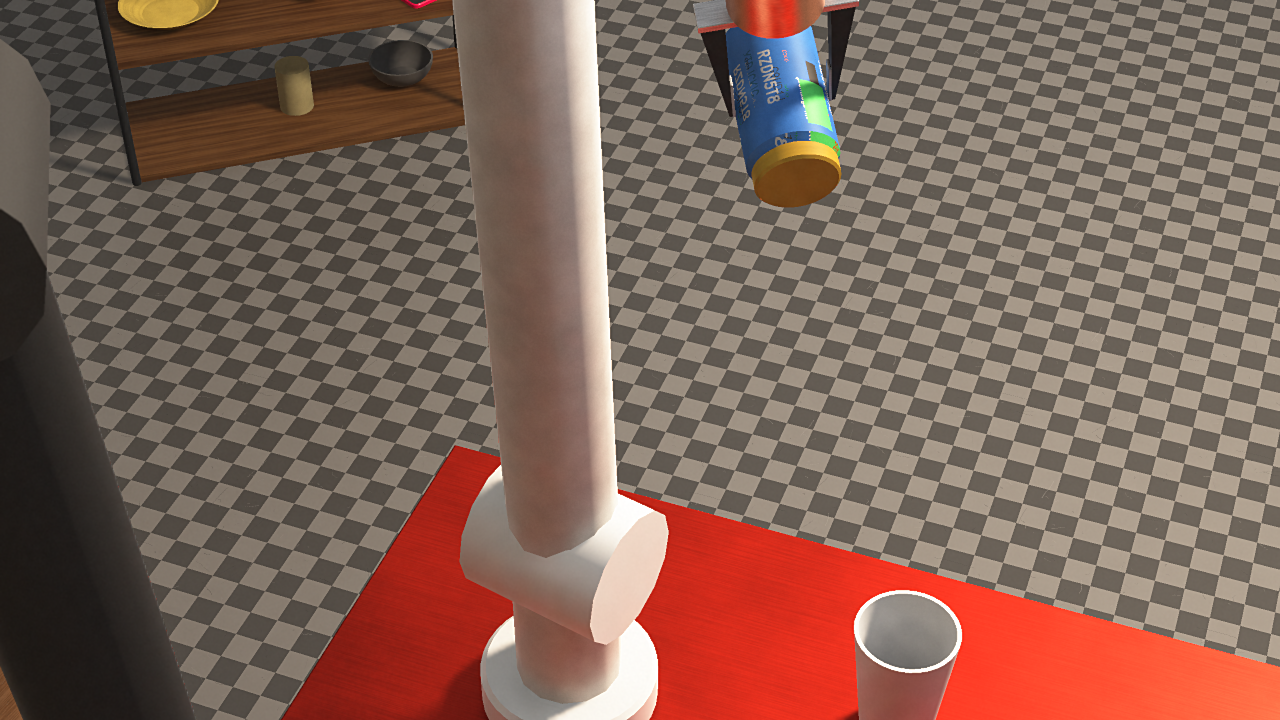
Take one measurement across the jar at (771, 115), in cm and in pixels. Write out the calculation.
True size ~ 6.5 cm
Opposite edges: (737, 122), (829, 104)
Apparent size = sqrt((829 - 737)**2 + (122 - 104)**2) = 94 px
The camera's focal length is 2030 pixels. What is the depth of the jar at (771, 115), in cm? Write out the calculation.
Distance from the camera = focal length * true size / apparent size = 2030 * 6.5 / 94 = 140.4 cm
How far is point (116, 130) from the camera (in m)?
3.218
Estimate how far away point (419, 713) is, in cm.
148.4
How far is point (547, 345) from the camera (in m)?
1.208
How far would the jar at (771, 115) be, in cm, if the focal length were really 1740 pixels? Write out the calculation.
Distance from the camera = focal length * true size / apparent size = 1740 * 6.5 / 94 = 120.3 cm
